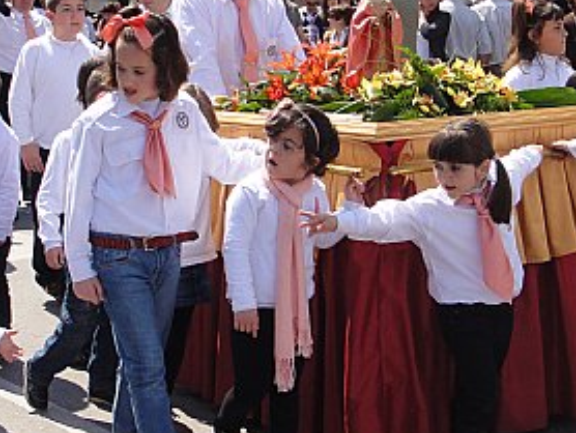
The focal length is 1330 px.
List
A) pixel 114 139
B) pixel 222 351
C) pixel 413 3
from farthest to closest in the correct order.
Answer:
pixel 413 3
pixel 222 351
pixel 114 139

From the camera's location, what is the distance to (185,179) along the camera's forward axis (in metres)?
5.11

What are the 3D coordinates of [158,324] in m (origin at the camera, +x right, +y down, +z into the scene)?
(-0.50, 0.41, 5.15)

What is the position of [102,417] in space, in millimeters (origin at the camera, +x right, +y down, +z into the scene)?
(-868, 938, 6299)

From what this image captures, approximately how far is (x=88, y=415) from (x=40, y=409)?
24cm

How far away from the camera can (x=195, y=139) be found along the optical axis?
16.9ft

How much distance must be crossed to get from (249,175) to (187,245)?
42cm

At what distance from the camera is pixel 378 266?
17.6ft

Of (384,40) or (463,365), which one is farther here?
(384,40)

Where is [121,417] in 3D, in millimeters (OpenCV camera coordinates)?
(-658, 790, 5305)

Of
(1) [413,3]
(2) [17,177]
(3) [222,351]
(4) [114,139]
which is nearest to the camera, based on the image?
(4) [114,139]

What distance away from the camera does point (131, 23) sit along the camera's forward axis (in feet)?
16.2

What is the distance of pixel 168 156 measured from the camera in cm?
501

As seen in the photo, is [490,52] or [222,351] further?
[490,52]

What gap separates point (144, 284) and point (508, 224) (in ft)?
4.65

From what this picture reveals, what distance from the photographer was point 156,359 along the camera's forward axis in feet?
16.5

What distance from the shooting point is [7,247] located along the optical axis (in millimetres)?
7189

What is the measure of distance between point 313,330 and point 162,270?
2.69 feet

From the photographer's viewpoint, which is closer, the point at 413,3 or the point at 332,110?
the point at 332,110

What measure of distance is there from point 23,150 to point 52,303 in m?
0.99

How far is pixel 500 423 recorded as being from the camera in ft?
18.8

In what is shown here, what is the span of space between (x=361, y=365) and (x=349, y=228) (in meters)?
0.59

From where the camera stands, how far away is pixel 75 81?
29.0 feet
